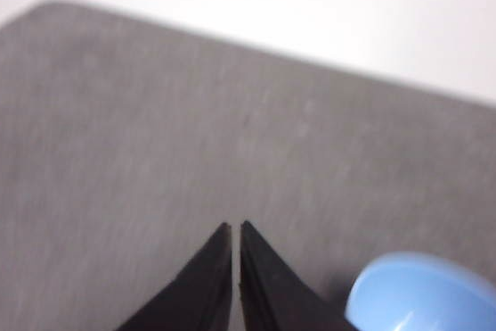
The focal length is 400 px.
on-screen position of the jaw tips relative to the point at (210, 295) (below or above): above
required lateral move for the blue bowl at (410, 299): right
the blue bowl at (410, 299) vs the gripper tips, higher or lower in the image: lower
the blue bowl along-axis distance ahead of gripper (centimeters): 12.4
